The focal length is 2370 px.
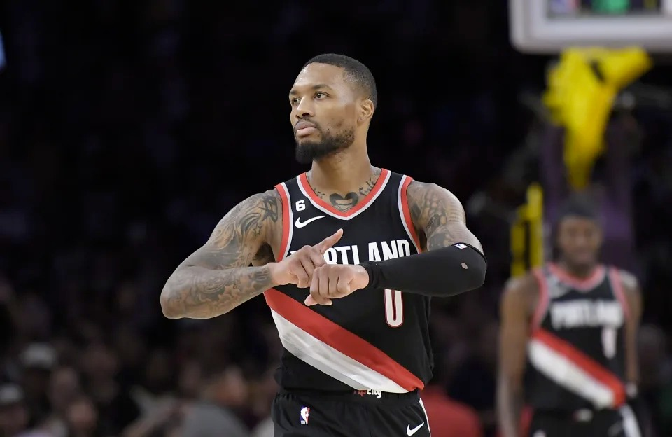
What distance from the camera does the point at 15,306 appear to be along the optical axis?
819 inches

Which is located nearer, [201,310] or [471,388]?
[201,310]

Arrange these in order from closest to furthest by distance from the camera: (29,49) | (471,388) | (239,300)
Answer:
(239,300)
(471,388)
(29,49)

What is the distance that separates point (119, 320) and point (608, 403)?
8.54 m

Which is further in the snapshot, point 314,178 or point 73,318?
point 73,318

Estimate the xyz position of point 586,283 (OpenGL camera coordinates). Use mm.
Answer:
(1507, -389, -14227)

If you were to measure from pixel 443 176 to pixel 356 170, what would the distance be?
15427mm

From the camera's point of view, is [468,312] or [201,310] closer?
[201,310]

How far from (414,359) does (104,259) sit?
14.5m

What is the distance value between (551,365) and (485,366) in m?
5.34

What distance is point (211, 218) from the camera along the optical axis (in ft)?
78.9

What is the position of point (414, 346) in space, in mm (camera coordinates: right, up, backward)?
(281, -460, -8539)

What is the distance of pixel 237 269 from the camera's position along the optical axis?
797cm

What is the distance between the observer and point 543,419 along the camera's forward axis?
46.1 ft

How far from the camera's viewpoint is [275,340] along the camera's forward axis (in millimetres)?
20125

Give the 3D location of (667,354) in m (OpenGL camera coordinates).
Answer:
(2.98, -1.22, -21.31)

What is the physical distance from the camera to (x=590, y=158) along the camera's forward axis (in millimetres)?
16484

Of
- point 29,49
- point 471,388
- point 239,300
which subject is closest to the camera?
point 239,300

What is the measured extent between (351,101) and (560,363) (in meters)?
5.57

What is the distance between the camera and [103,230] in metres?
23.8

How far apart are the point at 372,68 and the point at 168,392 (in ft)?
24.6

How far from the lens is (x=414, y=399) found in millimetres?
8633

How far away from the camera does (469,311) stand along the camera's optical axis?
21391 mm
